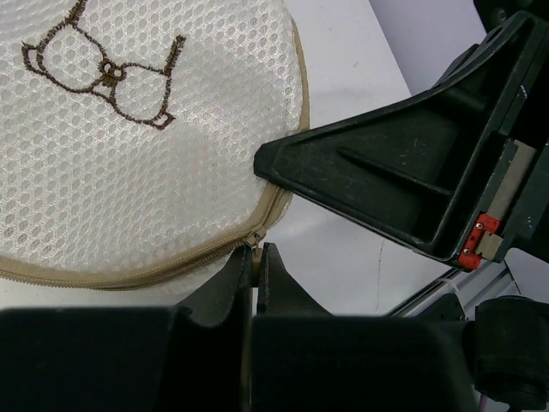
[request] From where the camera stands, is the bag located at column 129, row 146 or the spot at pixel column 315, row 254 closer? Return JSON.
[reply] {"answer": "bag located at column 129, row 146"}
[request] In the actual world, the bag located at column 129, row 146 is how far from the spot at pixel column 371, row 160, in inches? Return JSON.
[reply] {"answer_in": 3.9}
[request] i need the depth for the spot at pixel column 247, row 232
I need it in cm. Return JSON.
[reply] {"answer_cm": 13.6}
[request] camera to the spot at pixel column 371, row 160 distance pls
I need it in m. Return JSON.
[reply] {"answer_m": 0.139}
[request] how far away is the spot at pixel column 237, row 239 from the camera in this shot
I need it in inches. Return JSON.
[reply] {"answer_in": 5.3}
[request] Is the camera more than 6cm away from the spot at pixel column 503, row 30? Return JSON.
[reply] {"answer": true}
